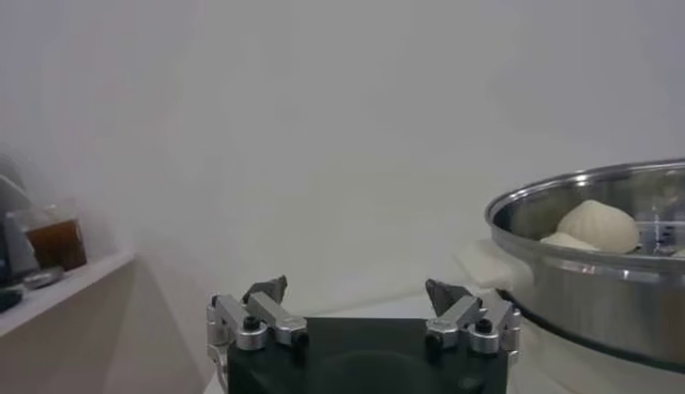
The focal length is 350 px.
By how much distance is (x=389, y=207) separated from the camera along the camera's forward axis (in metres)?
0.657

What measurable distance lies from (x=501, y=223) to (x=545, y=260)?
0.440ft

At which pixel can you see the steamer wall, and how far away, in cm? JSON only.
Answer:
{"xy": [599, 290], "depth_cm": 22.9}

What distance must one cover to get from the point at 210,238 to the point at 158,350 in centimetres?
28.3

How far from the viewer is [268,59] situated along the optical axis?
60.7 centimetres

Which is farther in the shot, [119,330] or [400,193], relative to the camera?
[119,330]

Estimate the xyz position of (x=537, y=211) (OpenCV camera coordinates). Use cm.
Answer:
(23.6, 1.6, 42.6)

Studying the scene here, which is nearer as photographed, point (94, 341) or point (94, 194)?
point (94, 194)

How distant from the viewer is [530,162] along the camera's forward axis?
632 mm

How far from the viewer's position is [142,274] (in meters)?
0.698

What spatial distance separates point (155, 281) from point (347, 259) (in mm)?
387

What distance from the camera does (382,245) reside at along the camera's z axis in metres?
0.672

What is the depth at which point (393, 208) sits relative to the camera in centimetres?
65.7

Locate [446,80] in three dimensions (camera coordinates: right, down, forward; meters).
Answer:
(0.178, -0.203, 0.608)

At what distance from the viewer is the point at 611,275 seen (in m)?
0.221

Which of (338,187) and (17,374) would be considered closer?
(338,187)

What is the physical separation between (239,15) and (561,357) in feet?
2.107

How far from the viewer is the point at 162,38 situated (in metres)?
0.603
